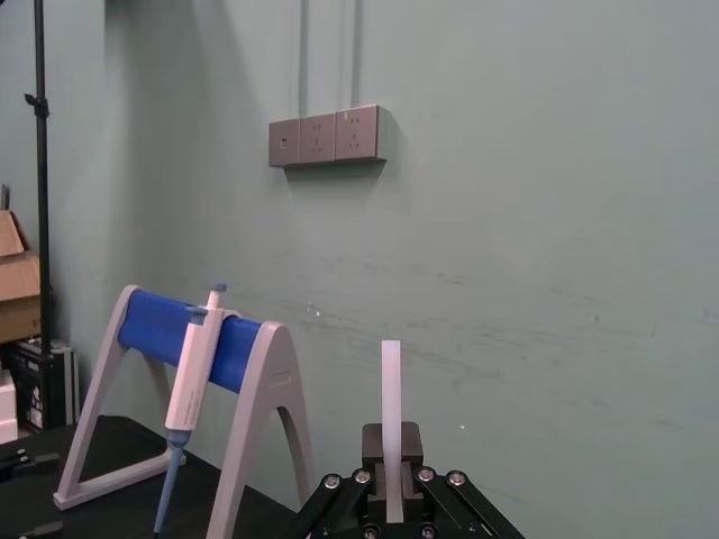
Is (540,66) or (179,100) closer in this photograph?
(540,66)

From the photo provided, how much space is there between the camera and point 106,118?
1.33 metres

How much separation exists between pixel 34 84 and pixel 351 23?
152.0 cm

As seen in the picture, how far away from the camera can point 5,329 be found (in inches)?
58.89

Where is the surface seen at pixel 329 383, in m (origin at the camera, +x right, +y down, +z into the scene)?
(-0.067, 0.209, 0.867)

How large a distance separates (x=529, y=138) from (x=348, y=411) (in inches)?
22.35

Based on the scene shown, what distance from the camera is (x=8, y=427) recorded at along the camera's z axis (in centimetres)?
140.5

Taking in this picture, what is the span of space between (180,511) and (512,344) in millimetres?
502

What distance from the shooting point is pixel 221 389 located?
1.05 metres

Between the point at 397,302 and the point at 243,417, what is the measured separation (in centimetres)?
41.1

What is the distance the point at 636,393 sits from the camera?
565mm

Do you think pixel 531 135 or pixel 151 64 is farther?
pixel 151 64

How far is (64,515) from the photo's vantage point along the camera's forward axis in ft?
1.73

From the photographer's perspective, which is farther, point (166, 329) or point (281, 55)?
point (281, 55)

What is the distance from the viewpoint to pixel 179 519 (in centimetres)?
53.4

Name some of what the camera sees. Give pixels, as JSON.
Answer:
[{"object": "rod", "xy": [391, 414]}]

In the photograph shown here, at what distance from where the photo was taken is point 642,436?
0.56 metres

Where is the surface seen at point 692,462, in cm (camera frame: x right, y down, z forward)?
(40.0, 22.6, 53.4)
